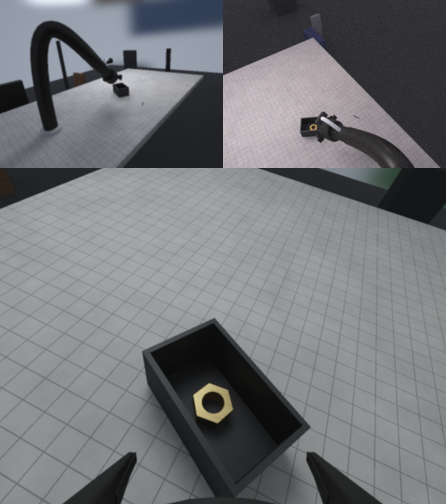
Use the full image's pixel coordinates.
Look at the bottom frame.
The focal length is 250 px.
I'm wondering how far the bin near <249, 400> is from the nut near <215, 395>. Answer in a sentence.
I'd say 3.2 cm.
Compute the depth of the nut near <215, 395> in camera coordinates. Answer in a sentence.
It's roughly 23.3 cm from the lens.
What is the distance between the camera and the bin near <249, 400>? Answer in a sentence.
The depth is 23.1 cm.
Report the depth value at pixel <5, 412>. Tell me briefly.
Roughly 20.6 cm from the viewpoint.
